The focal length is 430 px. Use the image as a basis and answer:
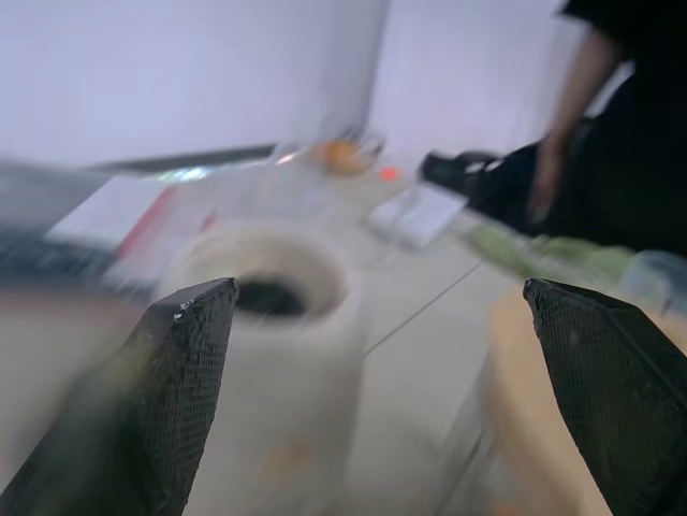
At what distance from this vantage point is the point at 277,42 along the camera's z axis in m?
0.828

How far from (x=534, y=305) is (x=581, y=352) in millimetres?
18

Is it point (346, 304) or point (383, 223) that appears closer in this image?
point (346, 304)

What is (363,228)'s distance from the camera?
0.574 m

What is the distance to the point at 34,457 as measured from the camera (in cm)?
5.2

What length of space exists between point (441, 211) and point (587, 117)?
0.447 metres

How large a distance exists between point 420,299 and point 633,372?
0.404 meters

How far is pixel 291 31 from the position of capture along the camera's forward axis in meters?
0.835

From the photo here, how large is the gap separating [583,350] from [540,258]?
0.534 m

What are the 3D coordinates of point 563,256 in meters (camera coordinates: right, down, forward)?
(0.289, -0.004, 0.550)

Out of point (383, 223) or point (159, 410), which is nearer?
point (159, 410)

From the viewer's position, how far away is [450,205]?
0.666 m

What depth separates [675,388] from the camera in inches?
2.28

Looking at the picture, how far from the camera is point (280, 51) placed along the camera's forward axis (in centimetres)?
84.2

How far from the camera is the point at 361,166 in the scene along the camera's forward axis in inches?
29.66

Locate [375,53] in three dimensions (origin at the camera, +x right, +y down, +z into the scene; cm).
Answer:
(8.0, -50.0, 102.0)

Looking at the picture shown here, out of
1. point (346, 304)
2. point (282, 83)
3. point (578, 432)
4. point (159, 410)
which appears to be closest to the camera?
point (159, 410)

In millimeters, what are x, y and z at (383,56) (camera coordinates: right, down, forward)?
(101, -496, 1029)

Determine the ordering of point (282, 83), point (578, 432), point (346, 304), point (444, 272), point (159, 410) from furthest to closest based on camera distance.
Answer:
1. point (282, 83)
2. point (444, 272)
3. point (346, 304)
4. point (578, 432)
5. point (159, 410)

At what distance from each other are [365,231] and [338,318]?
1.263ft

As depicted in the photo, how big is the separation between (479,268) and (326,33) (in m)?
0.636

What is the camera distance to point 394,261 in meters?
0.520

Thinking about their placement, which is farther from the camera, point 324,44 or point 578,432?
point 324,44
